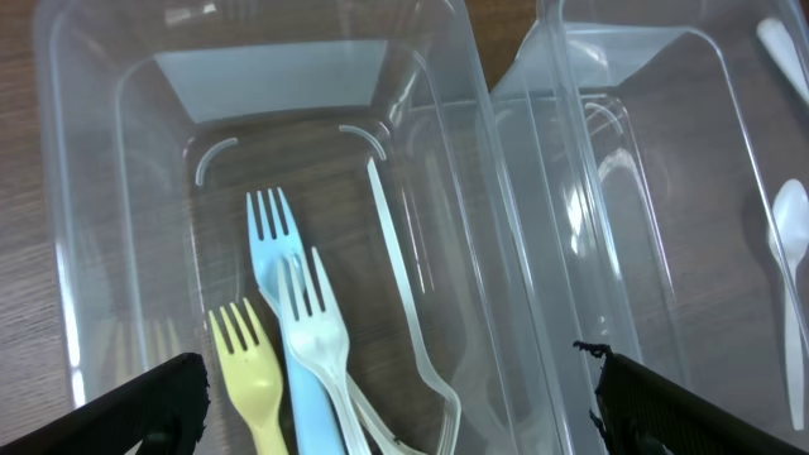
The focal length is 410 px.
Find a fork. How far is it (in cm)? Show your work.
Pixel: (250, 372)
Edge pixels: (226, 387), (279, 371)
Apparent span = sqrt((279 - 226)**2 + (387 - 371)**2) = 55 px
Real span ~ 2.5 cm
Depth = focal length * real span / apparent span = 410 * 2.5 / 55 = 18.6 cm
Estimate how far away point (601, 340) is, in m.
0.25
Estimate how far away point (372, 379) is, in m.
0.21
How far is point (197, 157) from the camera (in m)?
0.21
